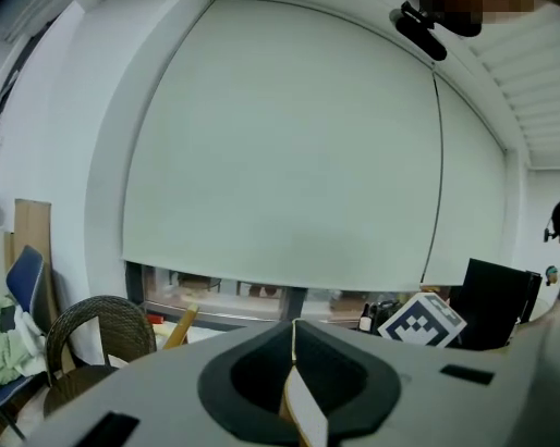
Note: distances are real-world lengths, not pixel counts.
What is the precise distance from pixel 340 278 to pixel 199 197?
2.486ft

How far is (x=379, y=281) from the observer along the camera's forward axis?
78.8cm

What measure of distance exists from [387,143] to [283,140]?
57.0 centimetres

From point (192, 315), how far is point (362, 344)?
0.412m

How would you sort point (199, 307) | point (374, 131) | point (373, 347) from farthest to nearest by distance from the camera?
point (199, 307) > point (374, 131) > point (373, 347)

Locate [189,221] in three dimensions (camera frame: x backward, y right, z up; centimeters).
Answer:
(-67.2, -39.4, 1.5)

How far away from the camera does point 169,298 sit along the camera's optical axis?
956 millimetres

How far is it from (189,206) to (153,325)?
0.682m

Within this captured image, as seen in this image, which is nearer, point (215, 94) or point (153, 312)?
point (215, 94)

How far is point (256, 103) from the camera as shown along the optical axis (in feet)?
2.233

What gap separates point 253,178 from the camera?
0.694 meters

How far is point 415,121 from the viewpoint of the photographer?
0.777m

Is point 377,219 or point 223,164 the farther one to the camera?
point 377,219

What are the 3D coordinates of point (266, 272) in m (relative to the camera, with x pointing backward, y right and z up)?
(-0.715, -0.063, -0.219)

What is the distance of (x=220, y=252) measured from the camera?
27.19 inches

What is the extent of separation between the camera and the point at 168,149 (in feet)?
2.127

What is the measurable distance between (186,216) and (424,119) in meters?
1.528

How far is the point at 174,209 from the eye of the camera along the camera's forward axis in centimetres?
66.3

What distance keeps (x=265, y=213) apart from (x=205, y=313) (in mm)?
730

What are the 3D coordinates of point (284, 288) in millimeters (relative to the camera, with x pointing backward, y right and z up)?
(-894, 25, -374)

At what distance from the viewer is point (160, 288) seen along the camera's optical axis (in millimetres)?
1003

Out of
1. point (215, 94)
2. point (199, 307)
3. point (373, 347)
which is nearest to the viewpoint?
point (373, 347)
